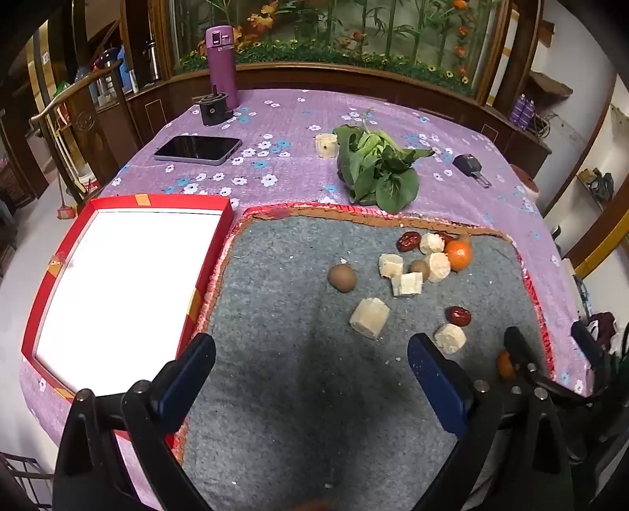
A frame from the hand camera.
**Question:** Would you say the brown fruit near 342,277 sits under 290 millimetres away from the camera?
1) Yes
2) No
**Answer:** 1

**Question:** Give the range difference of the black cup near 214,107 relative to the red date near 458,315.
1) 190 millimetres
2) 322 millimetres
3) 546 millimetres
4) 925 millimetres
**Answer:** 1

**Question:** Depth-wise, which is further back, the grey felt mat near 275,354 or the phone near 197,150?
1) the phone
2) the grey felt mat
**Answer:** 1

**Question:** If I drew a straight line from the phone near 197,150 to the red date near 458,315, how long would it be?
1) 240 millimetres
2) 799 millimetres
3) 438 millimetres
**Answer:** 3

